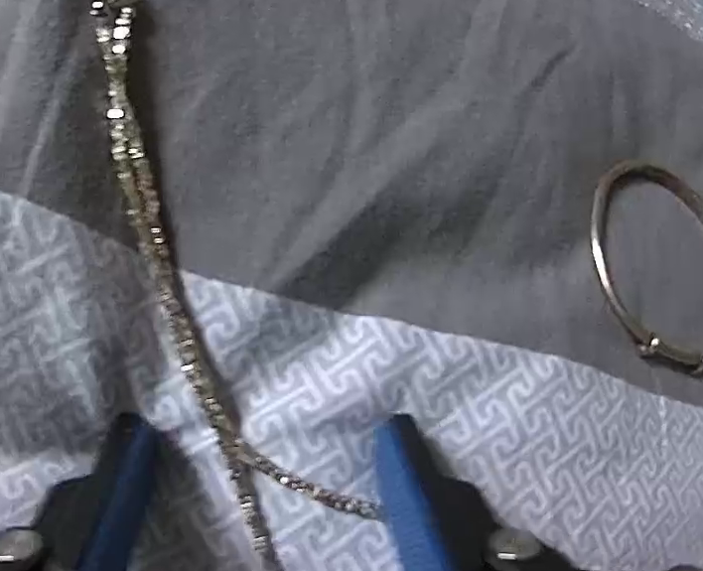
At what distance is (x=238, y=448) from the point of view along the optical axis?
0.341 feet

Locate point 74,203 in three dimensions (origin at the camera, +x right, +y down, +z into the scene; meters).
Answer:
(-0.050, -0.015, 0.103)

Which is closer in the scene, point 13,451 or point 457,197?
point 13,451

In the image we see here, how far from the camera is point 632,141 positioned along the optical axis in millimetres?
176

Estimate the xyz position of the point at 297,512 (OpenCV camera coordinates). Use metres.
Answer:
(-0.009, 0.041, 0.105)

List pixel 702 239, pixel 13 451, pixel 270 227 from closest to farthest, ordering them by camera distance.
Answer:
pixel 13 451 < pixel 270 227 < pixel 702 239

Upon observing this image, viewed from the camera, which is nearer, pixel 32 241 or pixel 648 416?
pixel 32 241

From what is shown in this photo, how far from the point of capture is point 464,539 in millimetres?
82

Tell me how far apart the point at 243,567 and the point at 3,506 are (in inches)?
1.67

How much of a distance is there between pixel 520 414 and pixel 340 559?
5.1 centimetres

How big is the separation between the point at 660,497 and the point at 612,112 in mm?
115

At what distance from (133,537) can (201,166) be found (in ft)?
0.231

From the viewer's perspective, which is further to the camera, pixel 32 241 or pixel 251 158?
pixel 251 158

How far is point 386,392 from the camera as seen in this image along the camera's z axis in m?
0.119

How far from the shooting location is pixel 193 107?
0.118 m

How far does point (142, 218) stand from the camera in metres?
0.108

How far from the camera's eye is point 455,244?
13.7 centimetres

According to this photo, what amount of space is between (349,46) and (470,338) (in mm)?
74

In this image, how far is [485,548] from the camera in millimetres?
80

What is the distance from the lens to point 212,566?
9.5 cm

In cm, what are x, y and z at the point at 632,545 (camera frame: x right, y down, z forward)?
(7.3, 6.5, 13.3)

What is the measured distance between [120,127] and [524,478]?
4.40 inches

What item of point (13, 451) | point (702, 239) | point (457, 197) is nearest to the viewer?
point (13, 451)
